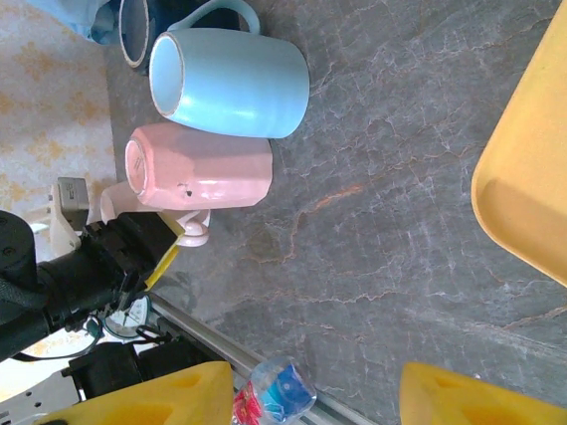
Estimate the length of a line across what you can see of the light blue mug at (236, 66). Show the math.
Real span ≈ 11.8 cm
Opposite edges: (151, 57), (307, 74)
Apparent span = √((307 - 151)² + (74 - 57)²) = 157 px
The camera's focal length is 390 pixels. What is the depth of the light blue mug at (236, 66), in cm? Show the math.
Distance = focal length × real span / apparent span = 390 × 11.8 / 157 = 29.3 cm
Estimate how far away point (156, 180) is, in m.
0.306
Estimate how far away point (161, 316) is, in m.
0.626
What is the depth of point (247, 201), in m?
0.375
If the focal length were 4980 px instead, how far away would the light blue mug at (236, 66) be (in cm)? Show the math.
Distance = focal length × real span / apparent span = 4980 × 11.8 / 157 = 374.3 cm
